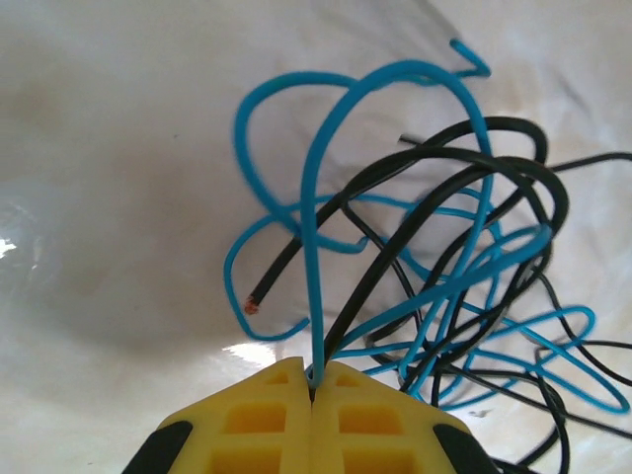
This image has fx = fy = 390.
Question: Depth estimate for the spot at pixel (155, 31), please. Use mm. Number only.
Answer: 77

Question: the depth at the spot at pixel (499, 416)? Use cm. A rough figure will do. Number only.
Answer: 15

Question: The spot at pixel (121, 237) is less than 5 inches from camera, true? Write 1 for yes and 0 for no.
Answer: 1

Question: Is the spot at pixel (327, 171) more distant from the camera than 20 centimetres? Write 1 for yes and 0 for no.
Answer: 0

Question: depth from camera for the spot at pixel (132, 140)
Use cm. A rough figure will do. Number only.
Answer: 8

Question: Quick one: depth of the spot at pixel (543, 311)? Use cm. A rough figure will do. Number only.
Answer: 13

